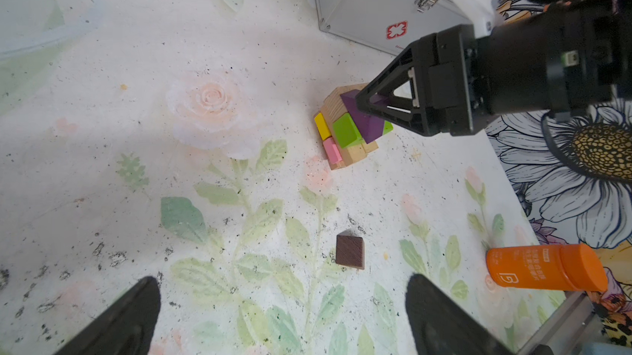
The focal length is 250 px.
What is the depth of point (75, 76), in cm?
24.0
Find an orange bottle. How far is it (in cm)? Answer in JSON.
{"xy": [554, 267], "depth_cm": 32.5}
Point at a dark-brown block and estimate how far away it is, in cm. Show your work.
Pixel: (350, 245)
Opposite edges: (335, 250), (364, 253)
Size in pixels = sqrt((364 - 335)**2 + (253 - 250)**2) = 29 px
Physical size ~ 3.1 cm
Depth = focal length * physical size / size in pixels = 250 * 3.1 / 29 = 26.7 cm
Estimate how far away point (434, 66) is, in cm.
17.2
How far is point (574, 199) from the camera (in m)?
0.491
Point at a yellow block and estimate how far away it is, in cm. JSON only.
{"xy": [325, 133], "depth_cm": 31.5}
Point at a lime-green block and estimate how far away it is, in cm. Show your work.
Pixel: (347, 133)
Opposite edges: (338, 119), (353, 145)
Size in pixels = sqrt((353 - 338)**2 + (145 - 119)**2) = 30 px
Physical size ~ 3.2 cm
Depth = focal length * physical size / size in pixels = 250 * 3.2 / 30 = 26.7 cm
